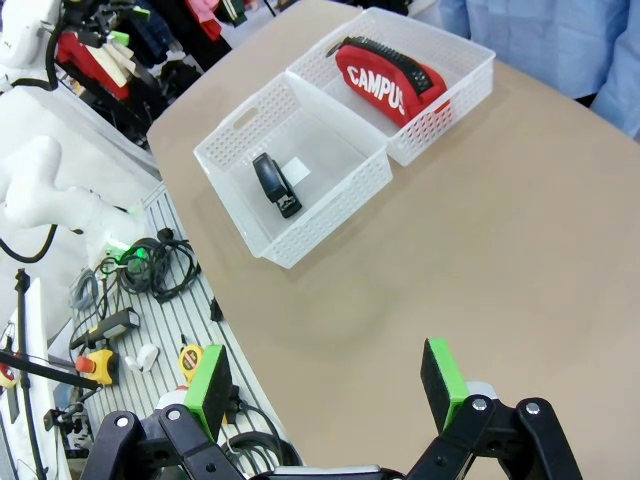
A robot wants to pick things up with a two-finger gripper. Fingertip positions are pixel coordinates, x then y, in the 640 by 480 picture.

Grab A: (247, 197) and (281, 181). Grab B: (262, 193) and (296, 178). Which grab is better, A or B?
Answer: B

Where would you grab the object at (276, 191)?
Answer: [[257, 192], [300, 177]]

